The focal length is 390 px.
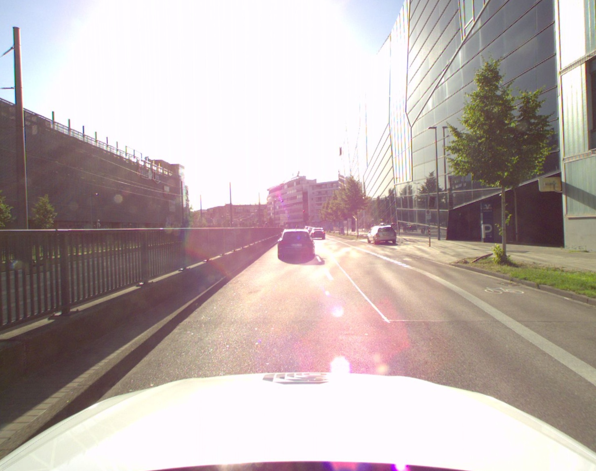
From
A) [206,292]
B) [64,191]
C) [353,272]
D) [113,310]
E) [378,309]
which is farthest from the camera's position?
[64,191]

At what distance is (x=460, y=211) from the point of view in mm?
33009

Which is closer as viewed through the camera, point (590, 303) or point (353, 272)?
point (590, 303)

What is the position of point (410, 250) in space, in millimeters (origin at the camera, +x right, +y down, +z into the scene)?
(6246, 792, 22121)

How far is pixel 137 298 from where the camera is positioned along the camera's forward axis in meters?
6.22

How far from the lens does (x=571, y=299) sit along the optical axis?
7876 mm

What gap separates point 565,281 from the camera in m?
9.27

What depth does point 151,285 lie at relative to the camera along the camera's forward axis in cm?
687

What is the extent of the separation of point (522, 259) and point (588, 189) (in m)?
4.44

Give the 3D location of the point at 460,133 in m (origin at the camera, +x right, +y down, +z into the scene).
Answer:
(5.59, -3.47, 13.57)

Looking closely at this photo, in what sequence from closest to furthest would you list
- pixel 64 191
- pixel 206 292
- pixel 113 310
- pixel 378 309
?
pixel 113 310 → pixel 378 309 → pixel 206 292 → pixel 64 191

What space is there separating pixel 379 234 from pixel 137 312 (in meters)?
26.8

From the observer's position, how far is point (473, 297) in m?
8.12

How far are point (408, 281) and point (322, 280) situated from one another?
231cm

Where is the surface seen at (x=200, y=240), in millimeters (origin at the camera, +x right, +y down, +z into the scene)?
(-2792, 129, 11091)

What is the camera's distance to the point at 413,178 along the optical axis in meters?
38.1

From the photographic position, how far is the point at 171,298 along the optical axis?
7.49 meters

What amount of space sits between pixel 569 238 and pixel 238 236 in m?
14.1

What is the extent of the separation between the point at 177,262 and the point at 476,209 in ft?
85.1

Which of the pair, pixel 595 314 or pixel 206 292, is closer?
pixel 595 314

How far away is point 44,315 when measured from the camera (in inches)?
175

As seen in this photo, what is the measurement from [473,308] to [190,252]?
6644mm

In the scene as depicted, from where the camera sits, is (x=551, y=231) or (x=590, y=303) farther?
(x=551, y=231)
